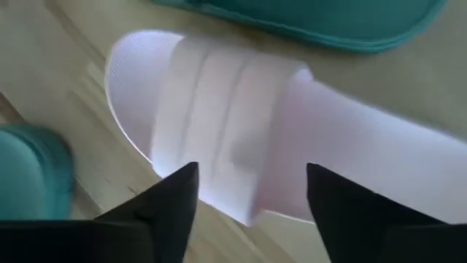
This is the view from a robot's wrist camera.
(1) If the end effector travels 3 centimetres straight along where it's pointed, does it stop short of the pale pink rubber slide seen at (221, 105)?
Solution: No.
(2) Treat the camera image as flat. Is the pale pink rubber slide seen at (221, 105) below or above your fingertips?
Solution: Above.
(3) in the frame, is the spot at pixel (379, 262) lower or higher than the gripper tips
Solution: Lower.
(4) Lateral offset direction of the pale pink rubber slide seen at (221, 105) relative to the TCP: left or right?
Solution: Left.
